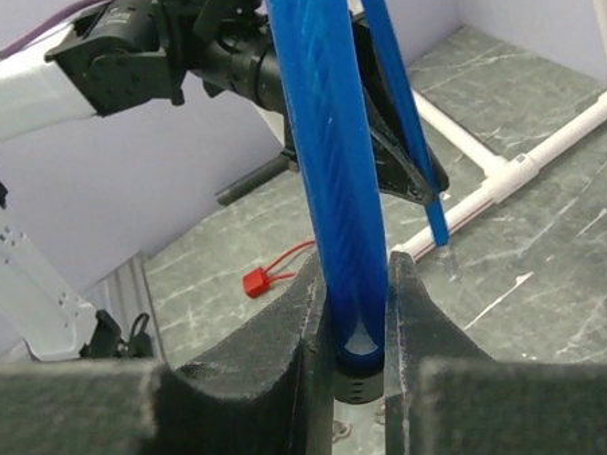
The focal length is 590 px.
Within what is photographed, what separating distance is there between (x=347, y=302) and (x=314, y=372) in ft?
0.08

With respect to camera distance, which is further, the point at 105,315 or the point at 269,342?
the point at 105,315

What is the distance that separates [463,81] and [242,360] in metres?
0.91

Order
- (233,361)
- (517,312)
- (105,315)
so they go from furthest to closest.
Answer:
(105,315) > (517,312) > (233,361)

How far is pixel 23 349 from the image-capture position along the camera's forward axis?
3.464 feet

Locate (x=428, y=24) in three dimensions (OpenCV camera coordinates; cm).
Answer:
(22.6, -36.7, 101.6)

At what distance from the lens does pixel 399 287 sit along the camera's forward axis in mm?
111

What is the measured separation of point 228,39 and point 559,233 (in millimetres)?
431

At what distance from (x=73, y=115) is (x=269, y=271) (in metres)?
0.44

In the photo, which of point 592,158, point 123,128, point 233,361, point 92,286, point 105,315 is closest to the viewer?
point 233,361

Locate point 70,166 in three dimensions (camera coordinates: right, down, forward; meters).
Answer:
(-0.348, -0.095, 0.938)

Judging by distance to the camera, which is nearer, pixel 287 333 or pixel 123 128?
pixel 287 333

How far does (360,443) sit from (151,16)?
17.46 inches

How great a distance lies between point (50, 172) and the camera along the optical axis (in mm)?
935

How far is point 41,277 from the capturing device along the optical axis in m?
0.65

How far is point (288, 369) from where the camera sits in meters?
0.08

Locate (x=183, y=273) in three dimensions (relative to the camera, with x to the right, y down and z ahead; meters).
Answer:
(-0.183, 0.071, 0.960)

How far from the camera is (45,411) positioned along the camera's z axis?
0.04 m

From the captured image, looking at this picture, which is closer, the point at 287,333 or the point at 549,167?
the point at 287,333

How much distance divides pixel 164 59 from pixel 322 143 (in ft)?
1.10

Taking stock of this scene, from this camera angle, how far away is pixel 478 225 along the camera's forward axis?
0.70 meters

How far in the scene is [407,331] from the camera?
0.09 metres

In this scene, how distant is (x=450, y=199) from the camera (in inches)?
29.67
